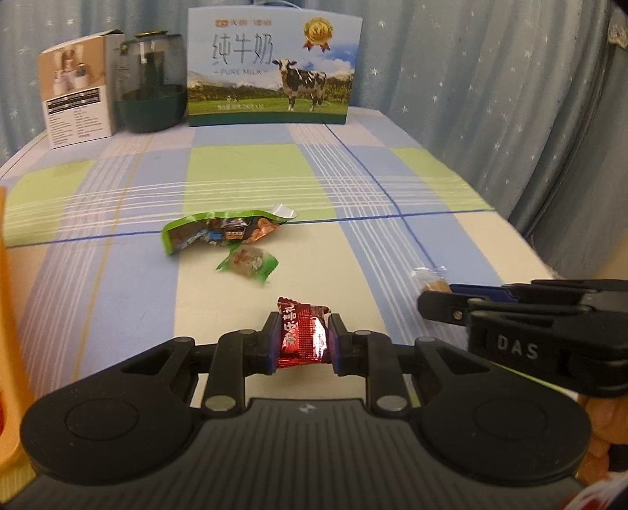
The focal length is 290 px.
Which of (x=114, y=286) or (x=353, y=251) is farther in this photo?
(x=353, y=251)

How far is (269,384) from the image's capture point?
16.1cm

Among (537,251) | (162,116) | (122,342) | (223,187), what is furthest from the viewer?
(537,251)

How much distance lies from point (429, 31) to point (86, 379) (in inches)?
33.35

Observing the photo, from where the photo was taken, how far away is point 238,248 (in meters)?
0.226

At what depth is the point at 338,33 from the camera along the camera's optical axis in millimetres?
375

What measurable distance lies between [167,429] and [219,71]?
1.533 ft

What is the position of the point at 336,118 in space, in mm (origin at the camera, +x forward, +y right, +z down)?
(484, 54, -232)

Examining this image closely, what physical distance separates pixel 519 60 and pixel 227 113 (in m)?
0.935

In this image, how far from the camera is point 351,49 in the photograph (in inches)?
15.68

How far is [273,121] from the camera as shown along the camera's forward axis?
459 millimetres

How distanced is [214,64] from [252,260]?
1.132ft

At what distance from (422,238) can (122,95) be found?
0.474 m

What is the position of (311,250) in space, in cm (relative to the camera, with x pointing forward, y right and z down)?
(25.0, 0.4, 0.1)

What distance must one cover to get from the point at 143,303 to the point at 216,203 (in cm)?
12.8

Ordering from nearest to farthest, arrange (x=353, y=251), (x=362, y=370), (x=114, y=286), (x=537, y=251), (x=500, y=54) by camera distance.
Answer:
(x=362, y=370) < (x=114, y=286) < (x=353, y=251) < (x=500, y=54) < (x=537, y=251)

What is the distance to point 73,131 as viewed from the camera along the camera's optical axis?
353 mm

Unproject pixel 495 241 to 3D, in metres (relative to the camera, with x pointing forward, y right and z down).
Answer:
(0.295, 0.223, -0.008)

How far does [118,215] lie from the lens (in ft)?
0.819

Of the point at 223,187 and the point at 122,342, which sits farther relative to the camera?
the point at 223,187

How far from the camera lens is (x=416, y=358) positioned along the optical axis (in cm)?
8.9

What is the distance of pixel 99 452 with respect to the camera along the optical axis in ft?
0.118

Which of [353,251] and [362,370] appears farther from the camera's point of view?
[353,251]
